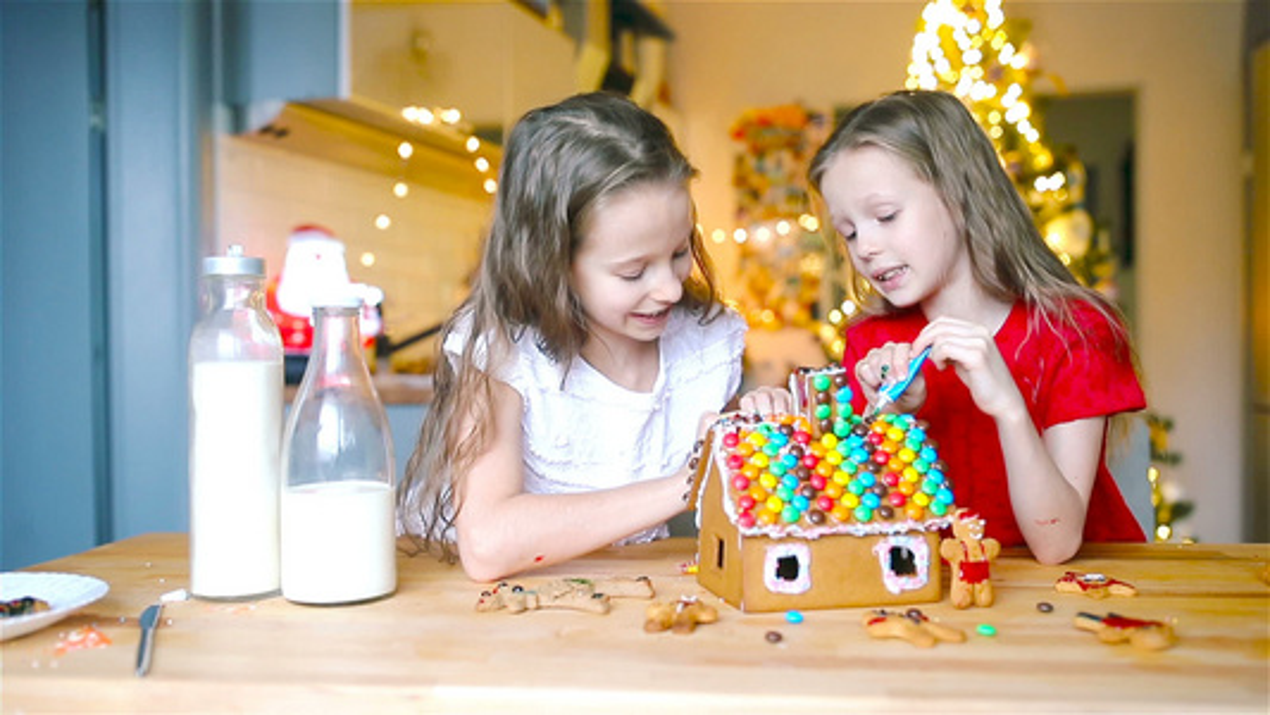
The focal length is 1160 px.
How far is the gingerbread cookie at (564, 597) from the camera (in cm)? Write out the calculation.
Edges: (479, 595), (654, 595)
True span ≈ 14.3 cm
Span in the image = 654 − 479 = 175 px
Distance from the camera = focal length × true span / span in the image = 1160 × 14.3 / 175 = 94.8 cm
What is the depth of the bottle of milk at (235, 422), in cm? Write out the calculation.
Edges: (237, 245), (235, 599)
True span ≈ 29.5 cm
Span in the image = √((237 − 235)² + (599 − 245)²) = 354 px
Distance from the camera = focal length × true span / span in the image = 1160 × 29.5 / 354 = 96.7 cm
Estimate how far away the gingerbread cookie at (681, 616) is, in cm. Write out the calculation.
Edges: (643, 624), (717, 610)
True span ≈ 5.7 cm
Span in the image = √((717 − 643)² + (624 − 610)²) = 75 px
Distance from the camera = focal length × true span / span in the image = 1160 × 5.7 / 75 = 88.2 cm
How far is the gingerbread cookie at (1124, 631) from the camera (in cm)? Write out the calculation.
Edges: (1072, 623), (1175, 638)
True span ≈ 7.3 cm
Span in the image = √((1175 − 1072)² + (638 − 623)²) = 104 px
Distance from the camera = focal length × true span / span in the image = 1160 × 7.3 / 104 = 81.4 cm
